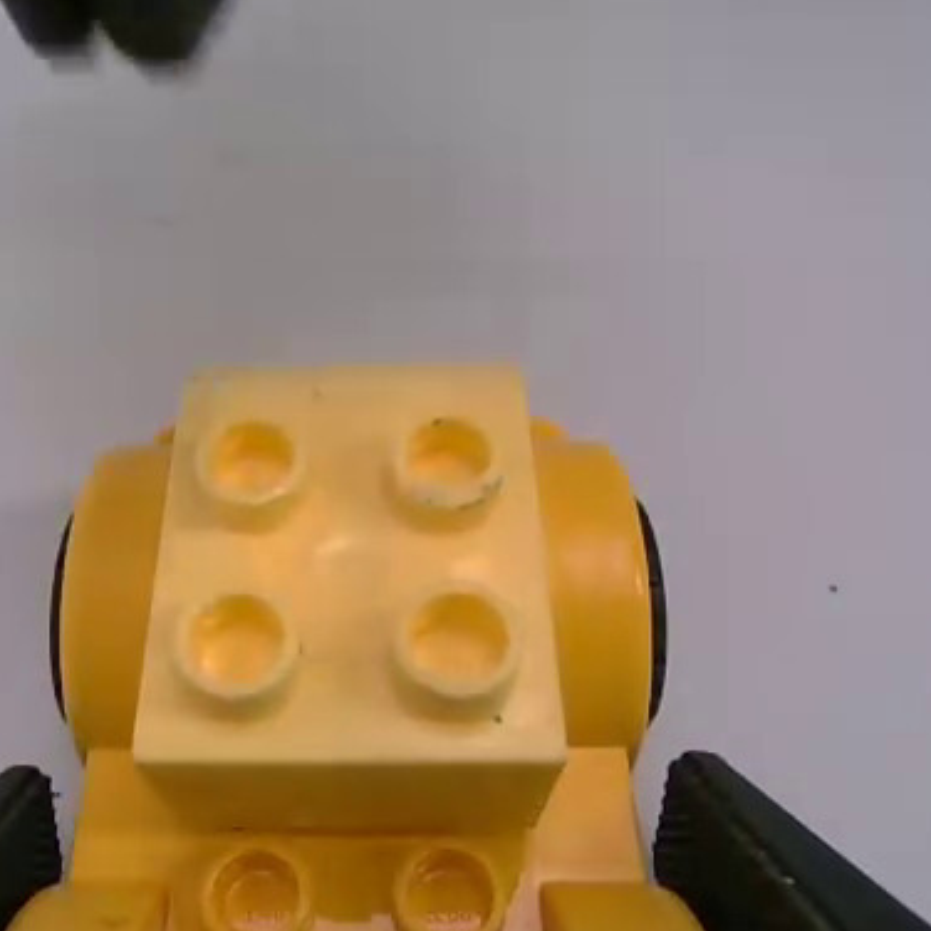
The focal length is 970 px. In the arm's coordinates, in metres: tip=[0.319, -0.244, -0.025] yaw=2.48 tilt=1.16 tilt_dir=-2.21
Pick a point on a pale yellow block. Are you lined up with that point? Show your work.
Pale yellow block: at (352, 568)
Where the gripper would land if lowered vertically: (358, 815)
Error right in the image ≈ 0.001 m
Error up in the image ≈ 0.011 m
Image right, in the arm's axes = (cos(yaw), sin(yaw)) = (cos(2.48), sin(2.48)) = (-0.789, 0.614)
Image up, in the arm's axes = (-sin(yaw), cos(yaw)) = (-0.614, -0.789)
Move = error right × image right + error up × image up = 0.001 × (-0.789, 0.614) + 0.011 × (-0.614, -0.789) = (-0.008, -0.008) m
Goal = tip + move = (0.319, -0.244) + (-0.008, -0.008) = (0.311, -0.252) m
Distance to move = √((-0.008)² + (-0.008)²) = 0.011 m
Lined up (within 0.02 m)? 0.011 < 0.02, so yes
